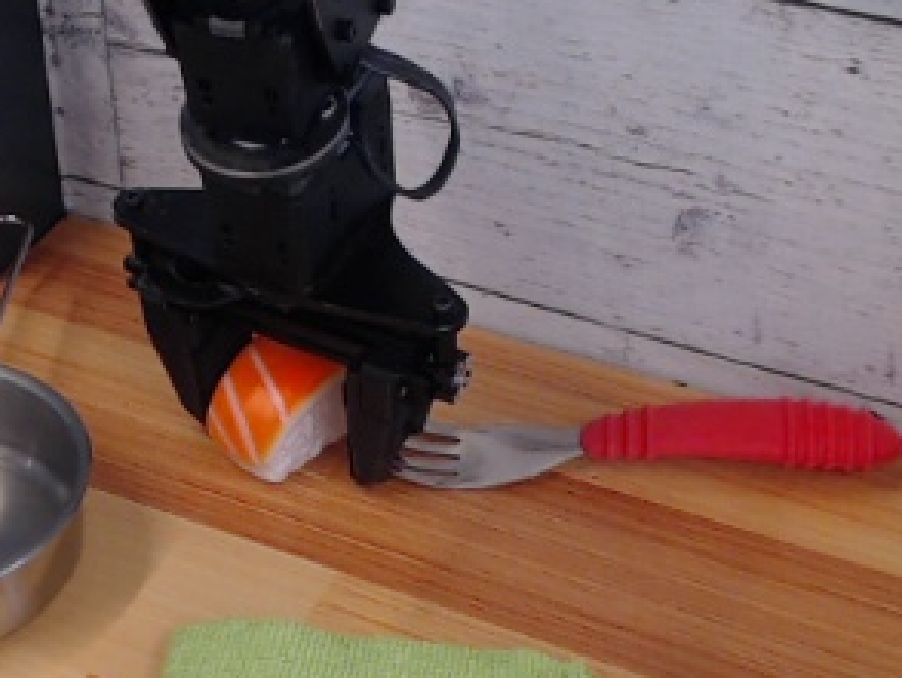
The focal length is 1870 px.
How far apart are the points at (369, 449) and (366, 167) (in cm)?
7.4
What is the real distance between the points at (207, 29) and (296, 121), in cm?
2.9
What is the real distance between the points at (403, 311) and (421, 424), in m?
0.060
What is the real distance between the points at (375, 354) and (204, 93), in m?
0.082
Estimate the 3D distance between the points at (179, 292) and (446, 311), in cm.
7.8
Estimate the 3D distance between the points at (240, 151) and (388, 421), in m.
0.084
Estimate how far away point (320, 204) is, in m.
0.452
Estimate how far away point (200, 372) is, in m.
0.520
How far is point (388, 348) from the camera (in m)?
0.472
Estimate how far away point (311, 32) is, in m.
0.416
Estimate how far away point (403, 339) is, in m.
0.469
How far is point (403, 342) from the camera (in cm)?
46.9
